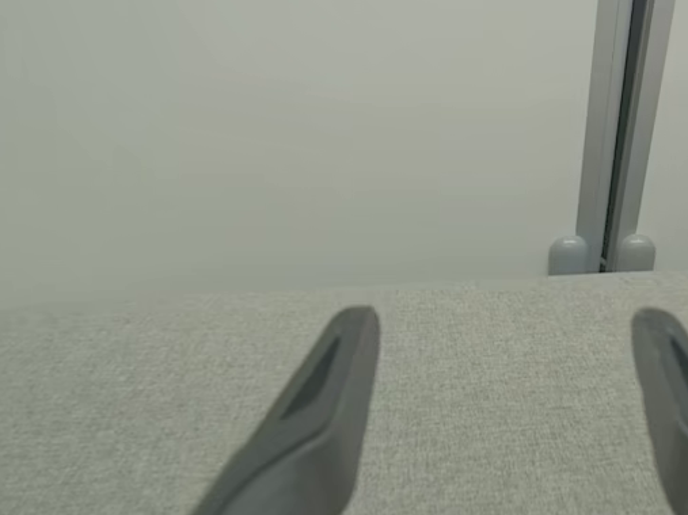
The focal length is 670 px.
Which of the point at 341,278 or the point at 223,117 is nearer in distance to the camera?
the point at 223,117

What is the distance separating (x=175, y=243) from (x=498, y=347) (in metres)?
0.471

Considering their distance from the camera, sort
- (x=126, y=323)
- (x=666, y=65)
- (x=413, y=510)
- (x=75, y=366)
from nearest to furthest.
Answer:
(x=413, y=510) → (x=75, y=366) → (x=126, y=323) → (x=666, y=65)

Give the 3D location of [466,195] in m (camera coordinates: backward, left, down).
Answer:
(-0.637, -0.115, -0.059)

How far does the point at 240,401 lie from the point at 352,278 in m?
0.417

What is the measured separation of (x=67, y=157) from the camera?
2.211 feet

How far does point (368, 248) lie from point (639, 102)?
29.7cm

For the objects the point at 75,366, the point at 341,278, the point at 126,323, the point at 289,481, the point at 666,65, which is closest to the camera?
the point at 289,481

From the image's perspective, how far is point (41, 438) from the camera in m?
0.286

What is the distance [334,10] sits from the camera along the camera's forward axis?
572mm

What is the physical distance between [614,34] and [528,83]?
0.278ft

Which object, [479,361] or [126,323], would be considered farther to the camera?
[126,323]

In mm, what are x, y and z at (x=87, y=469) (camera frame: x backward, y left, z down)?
(-264, 89, 76)

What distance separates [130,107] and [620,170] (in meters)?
0.444

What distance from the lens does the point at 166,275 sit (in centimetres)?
72.5

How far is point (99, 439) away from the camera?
27.9 centimetres

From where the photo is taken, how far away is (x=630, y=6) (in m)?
0.535

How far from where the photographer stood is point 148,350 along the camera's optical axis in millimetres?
338

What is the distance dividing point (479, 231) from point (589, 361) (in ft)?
1.270

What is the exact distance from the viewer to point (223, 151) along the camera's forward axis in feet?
2.129

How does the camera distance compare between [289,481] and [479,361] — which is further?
[479,361]

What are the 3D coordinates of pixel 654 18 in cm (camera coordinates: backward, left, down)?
(-53.4, -26.2, -20.9)

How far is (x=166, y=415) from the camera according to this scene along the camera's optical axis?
0.287 meters
